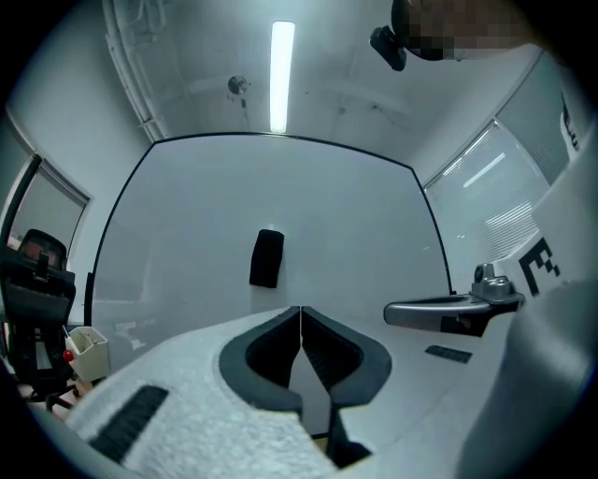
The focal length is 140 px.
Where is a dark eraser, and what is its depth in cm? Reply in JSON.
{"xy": [266, 259], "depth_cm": 25.9}
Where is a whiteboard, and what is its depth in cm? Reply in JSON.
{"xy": [364, 225], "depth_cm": 35.7}
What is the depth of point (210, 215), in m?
0.297
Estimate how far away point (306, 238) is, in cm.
31.5
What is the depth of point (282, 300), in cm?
25.9
